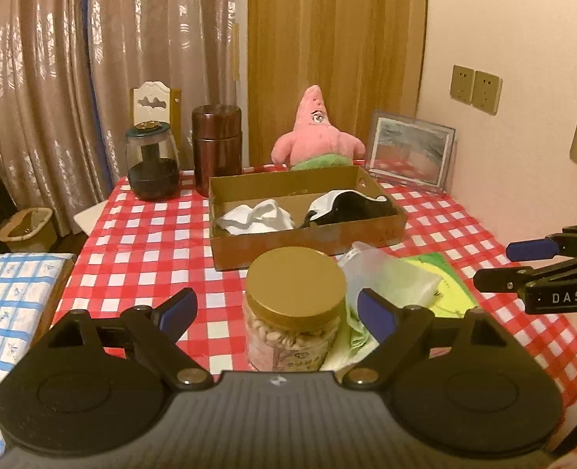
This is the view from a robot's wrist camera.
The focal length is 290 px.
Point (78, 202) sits 151.3 cm from the camera.
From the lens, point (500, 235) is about 52.4 cm away.
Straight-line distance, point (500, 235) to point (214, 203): 63.5 cm.
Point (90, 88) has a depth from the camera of 116.1 cm.
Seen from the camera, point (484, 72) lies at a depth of 46.8 cm.
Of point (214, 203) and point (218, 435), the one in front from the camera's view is point (218, 435).
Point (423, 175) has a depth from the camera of 66.3 cm.
